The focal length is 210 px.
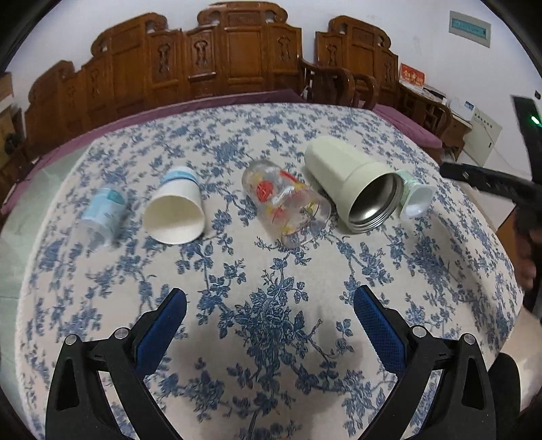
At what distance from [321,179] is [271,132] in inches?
8.96

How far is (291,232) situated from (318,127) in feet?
1.134

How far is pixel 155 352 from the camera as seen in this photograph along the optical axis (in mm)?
70

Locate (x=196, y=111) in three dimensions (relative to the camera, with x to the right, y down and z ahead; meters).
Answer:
(-0.219, -0.348, 0.514)

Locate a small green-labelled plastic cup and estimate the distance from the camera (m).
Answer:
(415, 199), 0.273 m

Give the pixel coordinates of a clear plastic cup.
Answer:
(103, 216)

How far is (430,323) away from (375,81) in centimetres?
89.9

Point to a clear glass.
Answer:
(288, 203)

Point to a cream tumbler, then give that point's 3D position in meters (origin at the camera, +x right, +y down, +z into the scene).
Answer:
(352, 182), at (0.086, -0.050, 0.204)

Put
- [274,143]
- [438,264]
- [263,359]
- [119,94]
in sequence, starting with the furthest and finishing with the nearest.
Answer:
[119,94] → [274,143] → [438,264] → [263,359]

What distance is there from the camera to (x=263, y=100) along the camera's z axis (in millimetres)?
922

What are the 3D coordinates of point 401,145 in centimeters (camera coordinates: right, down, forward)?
(36.2, -23.5, 45.9)

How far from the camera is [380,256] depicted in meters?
0.229

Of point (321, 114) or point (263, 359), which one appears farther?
point (321, 114)

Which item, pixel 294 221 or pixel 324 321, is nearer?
pixel 324 321

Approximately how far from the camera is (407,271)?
0.217 metres

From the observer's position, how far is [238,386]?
139 millimetres

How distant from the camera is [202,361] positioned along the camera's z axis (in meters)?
0.151

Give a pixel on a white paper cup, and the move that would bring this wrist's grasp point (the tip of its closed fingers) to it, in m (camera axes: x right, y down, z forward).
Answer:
[176,211], offset (-0.100, -0.054, 0.073)

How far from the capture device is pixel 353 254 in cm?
23.0

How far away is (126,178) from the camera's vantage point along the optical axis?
308 mm

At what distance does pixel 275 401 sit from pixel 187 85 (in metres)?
1.331
